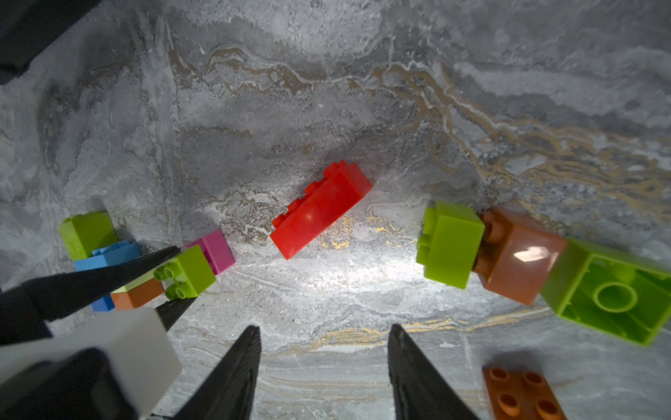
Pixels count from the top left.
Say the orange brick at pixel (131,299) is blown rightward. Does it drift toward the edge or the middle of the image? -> the middle
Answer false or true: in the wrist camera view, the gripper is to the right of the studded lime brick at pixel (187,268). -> true
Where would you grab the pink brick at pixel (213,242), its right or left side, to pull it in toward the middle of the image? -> right
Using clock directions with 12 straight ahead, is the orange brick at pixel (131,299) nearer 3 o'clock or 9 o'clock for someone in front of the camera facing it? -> 3 o'clock
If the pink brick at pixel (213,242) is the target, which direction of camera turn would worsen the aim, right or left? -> right
